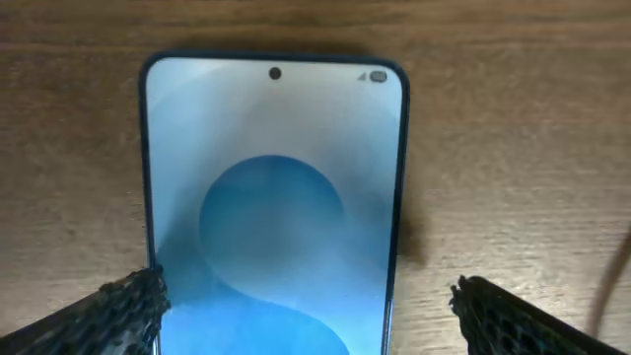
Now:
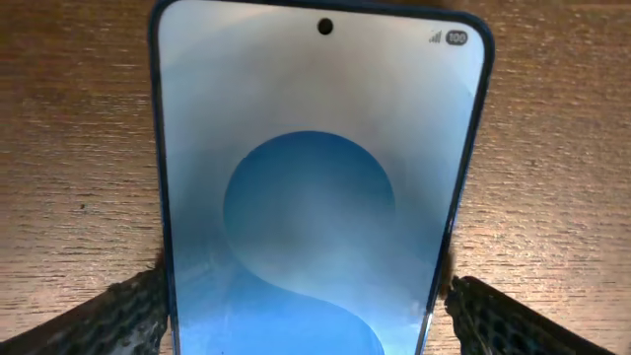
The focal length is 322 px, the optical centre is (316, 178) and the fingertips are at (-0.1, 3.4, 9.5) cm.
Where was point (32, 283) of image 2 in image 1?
[22, 308]
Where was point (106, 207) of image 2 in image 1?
[93, 233]
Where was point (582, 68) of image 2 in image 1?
[480, 93]
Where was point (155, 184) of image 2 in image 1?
[135, 210]
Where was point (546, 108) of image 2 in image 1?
[457, 126]
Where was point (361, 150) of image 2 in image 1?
[312, 169]
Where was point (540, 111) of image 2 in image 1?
[453, 129]
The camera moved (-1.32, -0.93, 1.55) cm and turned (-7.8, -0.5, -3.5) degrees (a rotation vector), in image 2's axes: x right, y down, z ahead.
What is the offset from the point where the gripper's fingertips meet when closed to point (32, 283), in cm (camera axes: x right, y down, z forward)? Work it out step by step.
In image 1: (22, 308)
Lens distortion: small
Without the rotation = (22, 308) rotated by (7.8, 0.5, 3.5) degrees = (33, 242)
Parallax in y = 242 - 283 = -41 px
Pixels from centre = 242 - 178 = 64 px
Depth = (focal length · move down - pixels from centre · move ahead) / parallax = (322 · (-0.93) - 64 · 1.55) / (-41) = (-299.46 - 99.2) / (-41) = -398.66 / (-41) = 9.7 cm
Right of the camera = (x - centre x) · depth / focal length = (32 - 316) · 9.7 / 322 = -8.6 cm
Down from the camera = (y - centre y) · depth / focal length = (283 - 178) · 9.7 / 322 = 3.2 cm
From the fingertips = (right, down, depth) - fingertips = (-8.6, 3.2, 9.7) - (-0.1, 3.4, 9.5) = (-8.5, -0.2, 0.2) cm
Between the fingers? no
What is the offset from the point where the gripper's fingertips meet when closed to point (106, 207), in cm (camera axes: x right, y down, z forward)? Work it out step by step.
In image 1: (93, 233)
Lens distortion: small
Without the rotation = (93, 233) rotated by (7.8, 0.5, 3.5) degrees = (98, 175)
Parallax in y = 175 - 207 = -32 px
Pixels from centre = 175 - 178 = -3 px
Depth = (focal length · move down - pixels from centre · move ahead) / parallax = (322 · (-0.93) - (-3) · 1.55) / (-32) = (-299.46 - (-4.65)) / (-32) = -294.81 / (-32) = 9.2 cm
Right of the camera = (x - centre x) · depth / focal length = (106 - 316) · 9.2 / 322 = -6.0 cm
Down from the camera = (y - centre y) · depth / focal length = (207 - 178) · 9.2 / 322 = 0.8 cm
From the fingertips = (right, down, depth) - fingertips = (-6.0, 0.8, 9.2) - (-0.1, 3.4, 9.5) = (-5.9, -2.6, -0.3) cm
Between the fingers? no
